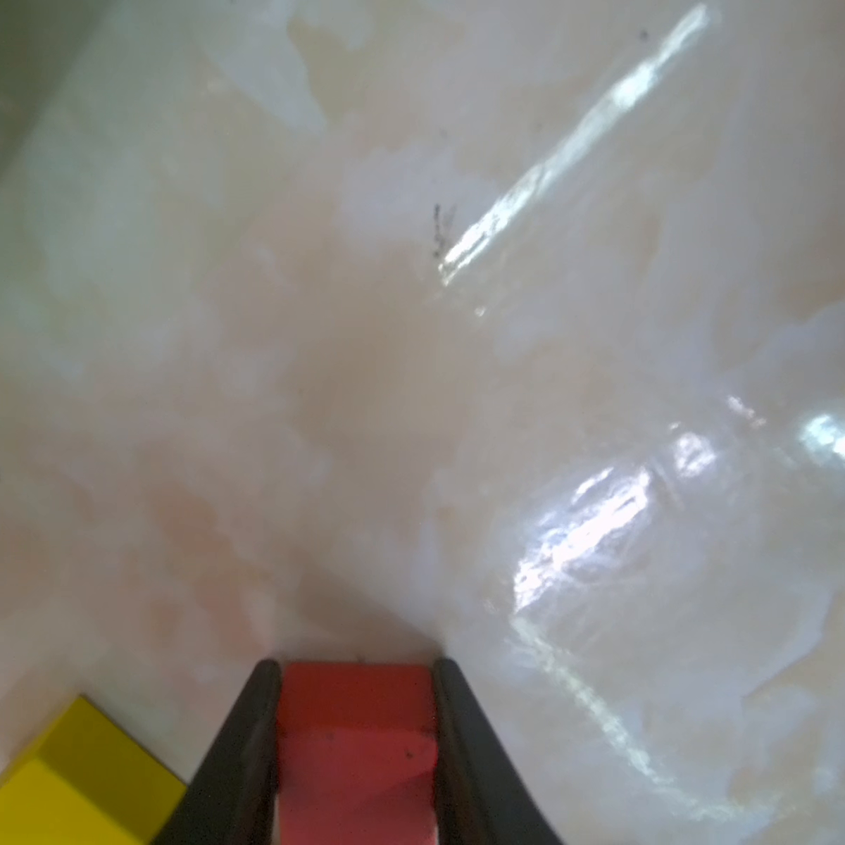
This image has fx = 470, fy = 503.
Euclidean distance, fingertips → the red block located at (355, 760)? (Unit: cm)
1.3 centimeters
